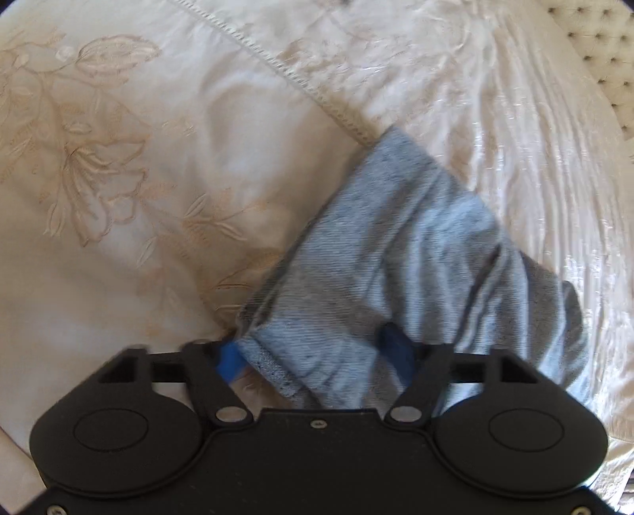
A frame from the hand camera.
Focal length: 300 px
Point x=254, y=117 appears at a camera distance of 13.9 centimetres.
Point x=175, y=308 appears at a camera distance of 11.4 centimetres.
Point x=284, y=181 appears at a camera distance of 14.2 centimetres.
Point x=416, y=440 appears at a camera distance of 5.1 centimetres.
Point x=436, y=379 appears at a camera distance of 7.3 centimetres.
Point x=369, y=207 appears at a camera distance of 14.9 centimetres.
